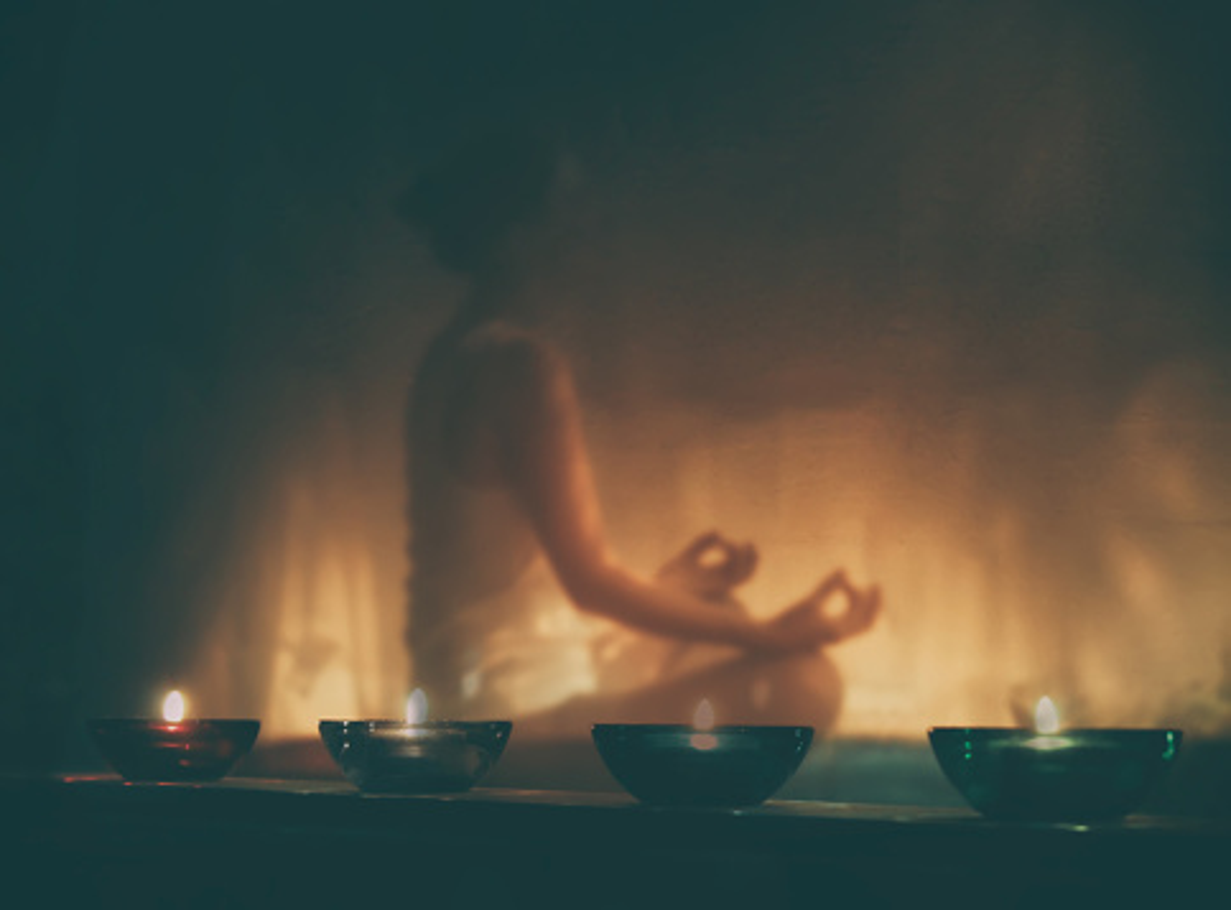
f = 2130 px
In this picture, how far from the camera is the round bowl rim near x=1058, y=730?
0.934 meters
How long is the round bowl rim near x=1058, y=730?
0.110 meters
